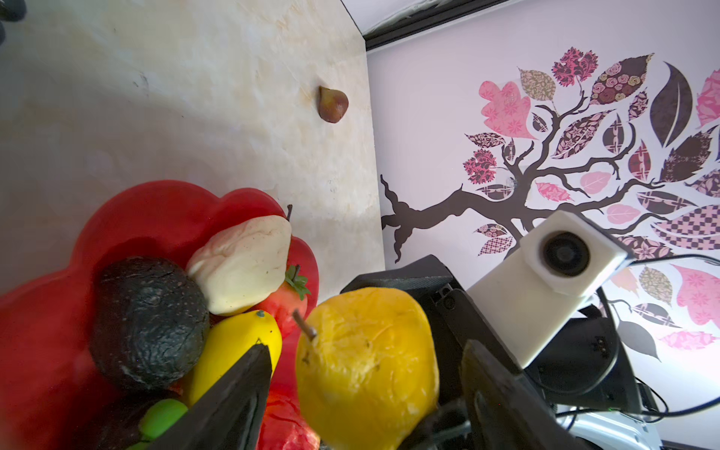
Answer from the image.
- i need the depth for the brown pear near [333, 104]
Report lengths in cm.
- 41.7 cm.
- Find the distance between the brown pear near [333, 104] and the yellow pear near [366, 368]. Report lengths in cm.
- 40.4 cm.
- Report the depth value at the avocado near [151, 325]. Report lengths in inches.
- 5.6 in.
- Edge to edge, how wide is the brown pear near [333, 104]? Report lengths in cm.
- 4.9 cm.
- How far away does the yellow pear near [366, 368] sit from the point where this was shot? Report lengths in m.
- 0.081 m.
